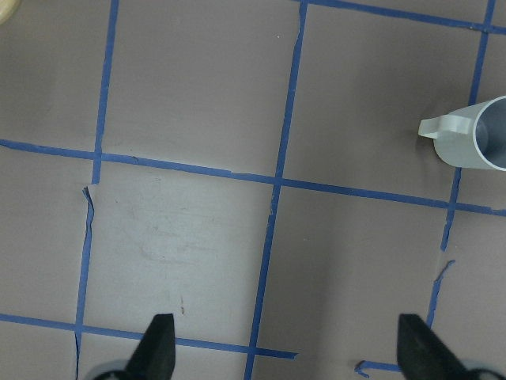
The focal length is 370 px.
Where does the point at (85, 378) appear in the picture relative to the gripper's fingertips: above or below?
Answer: Below
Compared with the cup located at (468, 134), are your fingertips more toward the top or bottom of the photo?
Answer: Bottom
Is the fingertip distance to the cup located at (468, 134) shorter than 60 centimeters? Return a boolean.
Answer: True
